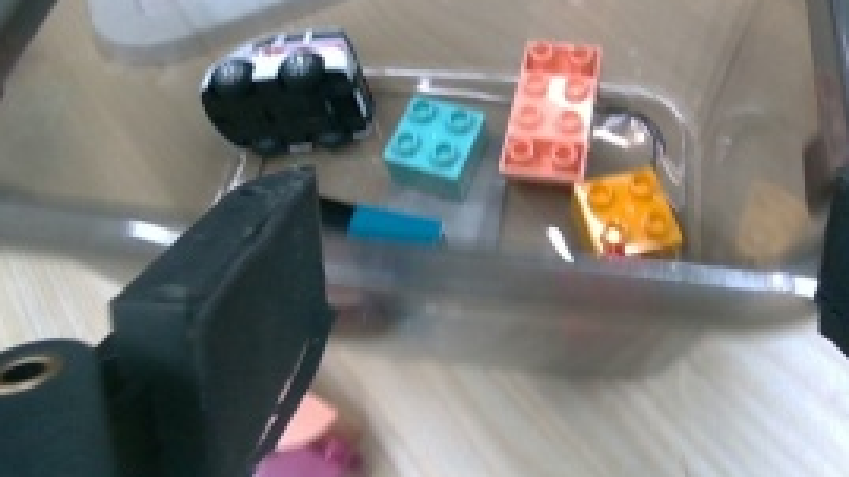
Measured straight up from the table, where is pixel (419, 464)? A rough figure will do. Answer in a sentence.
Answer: Measured up from the table, pixel (419, 464) is at 0 cm.
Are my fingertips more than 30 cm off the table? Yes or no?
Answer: no
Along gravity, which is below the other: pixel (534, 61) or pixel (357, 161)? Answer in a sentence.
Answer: Of pixel (534, 61) and pixel (357, 161), pixel (357, 161) is lower.
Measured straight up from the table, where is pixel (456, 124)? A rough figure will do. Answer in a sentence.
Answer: Measured up from the table, pixel (456, 124) is at 3 cm.
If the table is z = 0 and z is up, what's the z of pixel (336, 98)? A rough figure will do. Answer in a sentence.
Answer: Measured up from the table, pixel (336, 98) is at 3 cm.
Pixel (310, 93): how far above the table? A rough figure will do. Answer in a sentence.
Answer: Pixel (310, 93) is 4 cm above the table.
